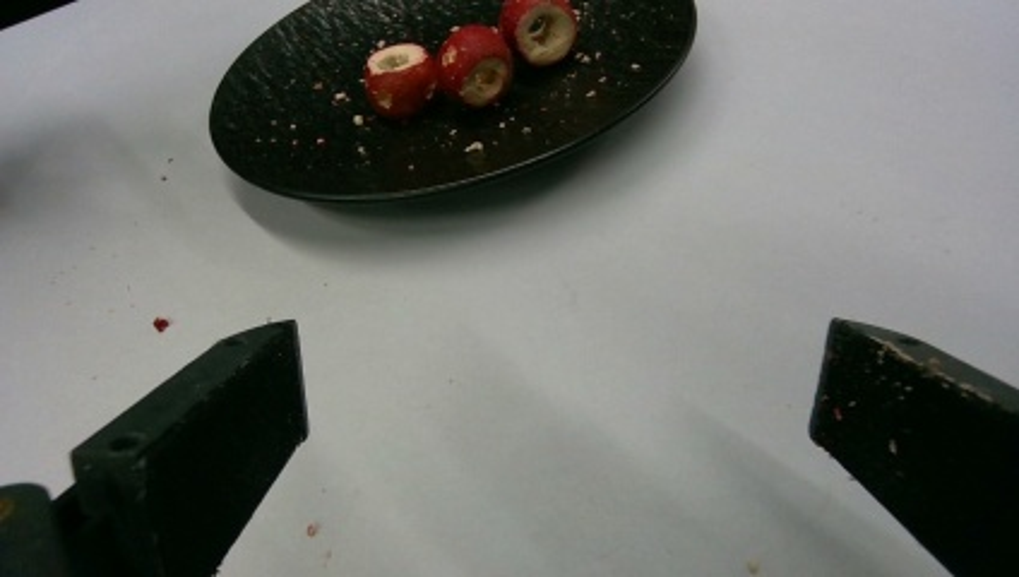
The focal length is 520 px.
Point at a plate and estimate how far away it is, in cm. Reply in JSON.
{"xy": [301, 140], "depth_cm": 20.7}
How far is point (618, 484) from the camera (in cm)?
11.8
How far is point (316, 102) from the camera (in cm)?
22.9
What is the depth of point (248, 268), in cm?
18.7
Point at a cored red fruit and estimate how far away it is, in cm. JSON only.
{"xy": [477, 56], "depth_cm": 18.8}
